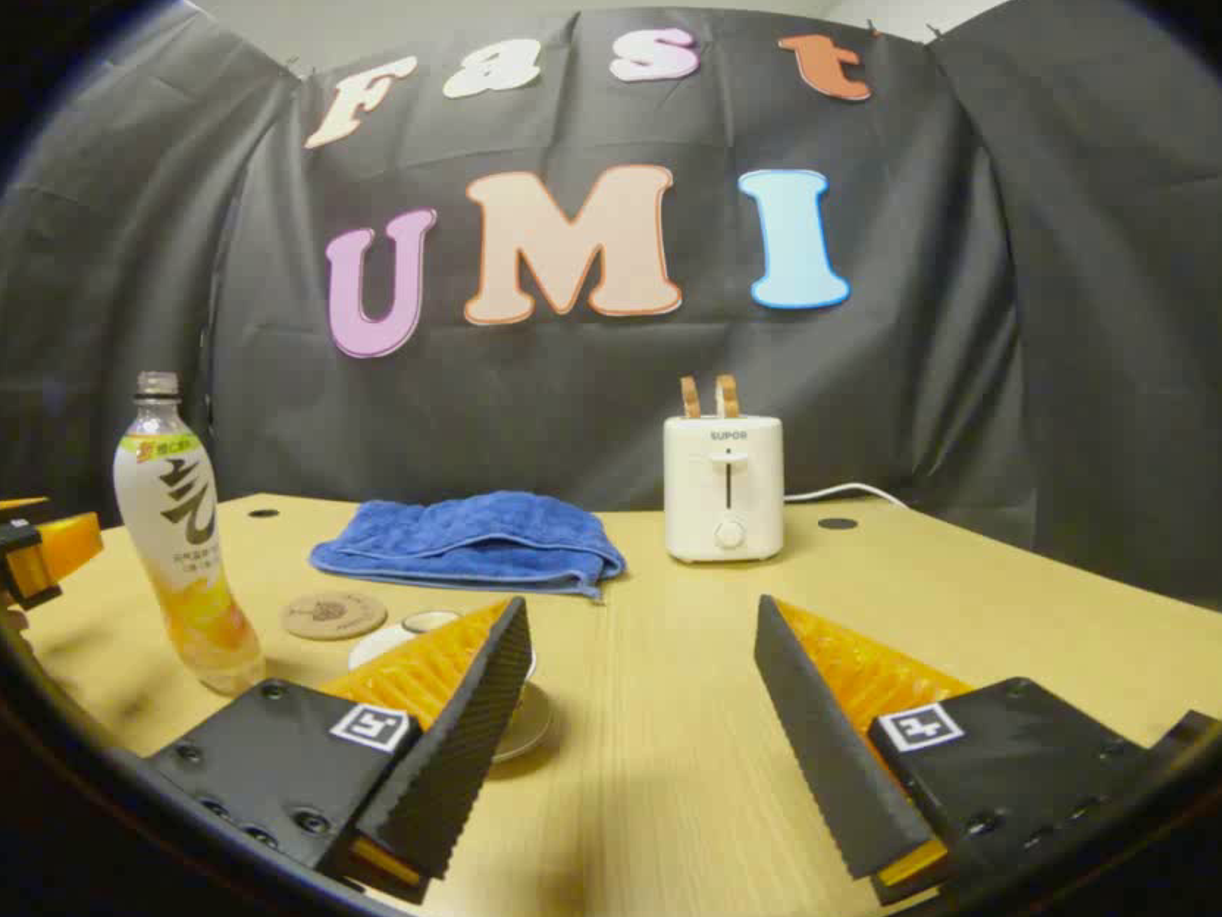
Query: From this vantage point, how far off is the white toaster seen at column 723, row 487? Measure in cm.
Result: 47.2
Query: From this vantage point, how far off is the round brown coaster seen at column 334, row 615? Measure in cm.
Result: 29.2
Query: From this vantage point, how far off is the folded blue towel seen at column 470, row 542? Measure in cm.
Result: 44.2
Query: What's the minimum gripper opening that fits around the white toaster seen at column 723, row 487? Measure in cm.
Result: 12.5
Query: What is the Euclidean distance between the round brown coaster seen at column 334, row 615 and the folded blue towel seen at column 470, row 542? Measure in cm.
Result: 17.5
